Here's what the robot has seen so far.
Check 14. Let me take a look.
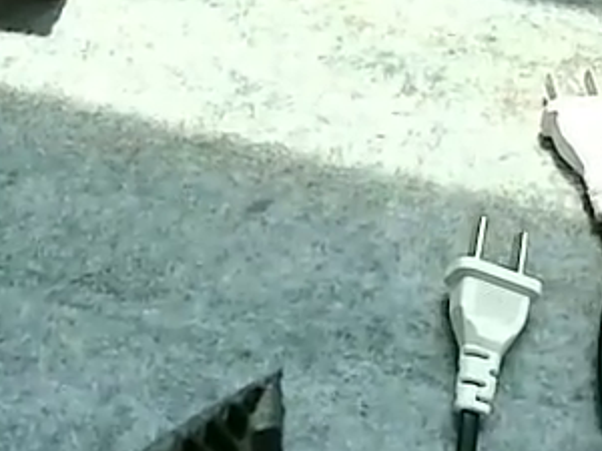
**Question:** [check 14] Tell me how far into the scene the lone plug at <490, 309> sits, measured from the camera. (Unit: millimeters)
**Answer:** Approx. 223 mm.

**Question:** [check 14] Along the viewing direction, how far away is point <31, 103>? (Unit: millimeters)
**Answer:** Approx. 283 mm.

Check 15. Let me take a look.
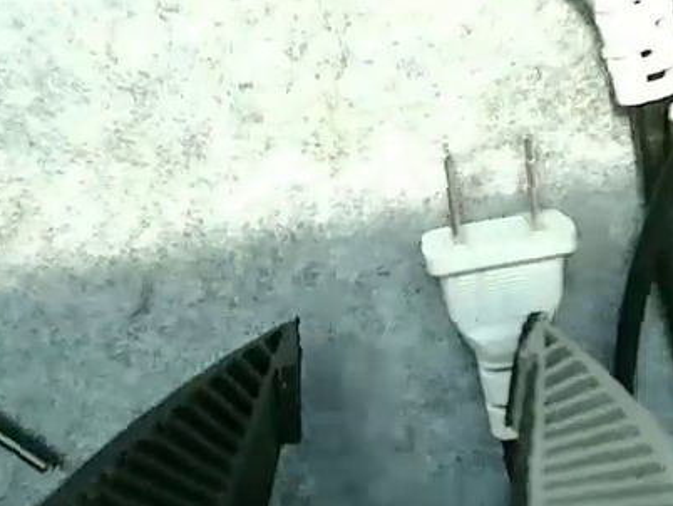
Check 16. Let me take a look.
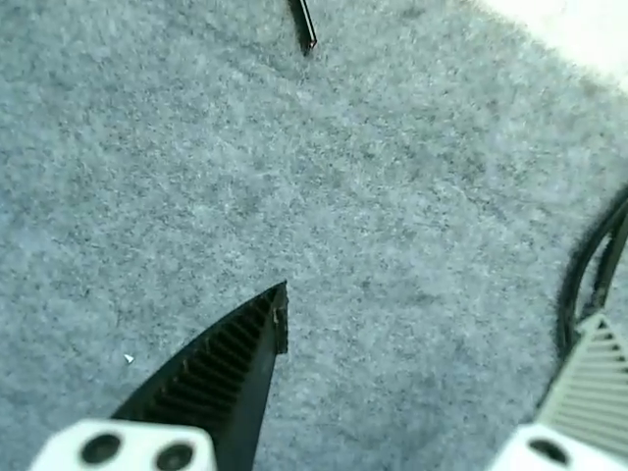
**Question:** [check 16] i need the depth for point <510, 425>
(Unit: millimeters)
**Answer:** Approx. 152 mm.

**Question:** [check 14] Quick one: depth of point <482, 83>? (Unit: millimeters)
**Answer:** Approx. 283 mm.

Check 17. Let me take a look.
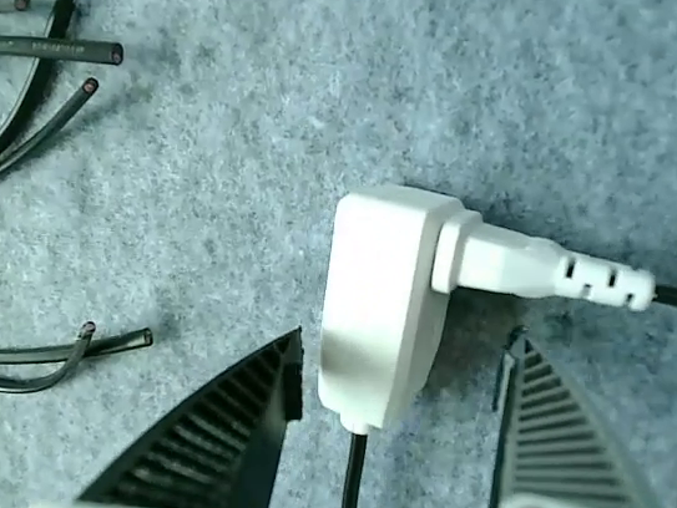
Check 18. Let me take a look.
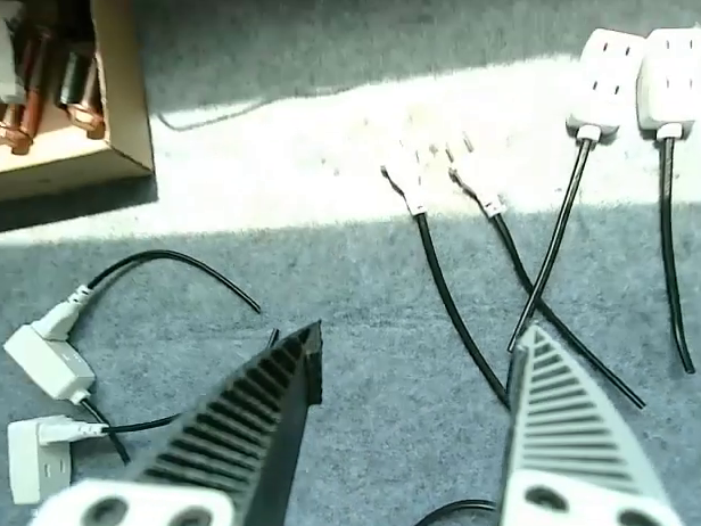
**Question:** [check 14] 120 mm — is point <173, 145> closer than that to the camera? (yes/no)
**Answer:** No.

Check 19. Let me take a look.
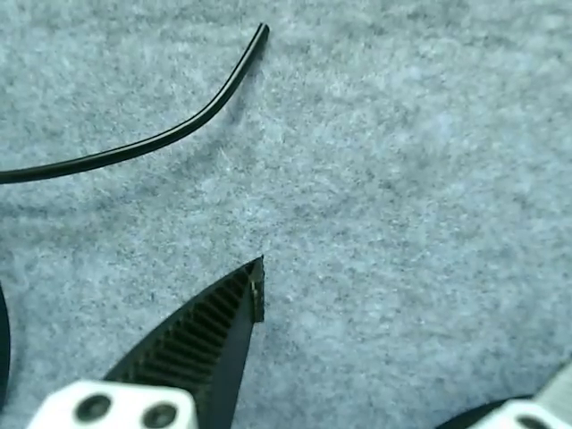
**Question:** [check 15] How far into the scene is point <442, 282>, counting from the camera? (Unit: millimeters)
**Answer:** Approx. 123 mm.

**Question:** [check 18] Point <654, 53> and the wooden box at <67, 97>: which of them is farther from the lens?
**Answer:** The wooden box at <67, 97>.

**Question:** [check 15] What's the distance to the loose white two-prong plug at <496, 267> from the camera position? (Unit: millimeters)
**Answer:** Approx. 119 mm.

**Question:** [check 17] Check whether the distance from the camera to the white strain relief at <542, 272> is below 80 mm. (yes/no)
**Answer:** No.

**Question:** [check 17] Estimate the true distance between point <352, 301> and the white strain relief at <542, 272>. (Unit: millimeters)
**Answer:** Approx. 40 mm.

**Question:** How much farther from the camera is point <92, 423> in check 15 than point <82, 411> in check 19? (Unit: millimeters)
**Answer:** 67 mm.

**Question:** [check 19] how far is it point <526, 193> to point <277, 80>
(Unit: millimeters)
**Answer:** Approx. 82 mm.

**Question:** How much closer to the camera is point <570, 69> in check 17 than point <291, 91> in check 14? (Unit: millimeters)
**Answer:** 167 mm.

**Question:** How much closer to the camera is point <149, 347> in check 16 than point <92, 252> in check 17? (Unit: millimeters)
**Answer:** 26 mm.

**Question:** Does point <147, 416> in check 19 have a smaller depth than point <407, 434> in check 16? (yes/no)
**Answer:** Yes.

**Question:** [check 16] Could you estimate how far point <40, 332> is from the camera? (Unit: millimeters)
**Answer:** Approx. 143 mm.

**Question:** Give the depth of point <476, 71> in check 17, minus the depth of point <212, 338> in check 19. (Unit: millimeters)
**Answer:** 27 mm.

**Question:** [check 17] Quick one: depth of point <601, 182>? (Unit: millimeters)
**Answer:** Approx. 119 mm.

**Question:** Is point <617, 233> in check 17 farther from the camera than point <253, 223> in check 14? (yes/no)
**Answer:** No.

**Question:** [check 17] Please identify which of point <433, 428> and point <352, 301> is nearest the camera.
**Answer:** Point <352, 301>.

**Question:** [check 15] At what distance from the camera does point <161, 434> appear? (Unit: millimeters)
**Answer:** Approx. 101 mm.

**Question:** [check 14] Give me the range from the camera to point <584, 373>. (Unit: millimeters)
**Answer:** Approx. 225 mm.

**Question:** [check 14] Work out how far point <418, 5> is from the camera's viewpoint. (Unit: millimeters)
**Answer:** Approx. 304 mm.

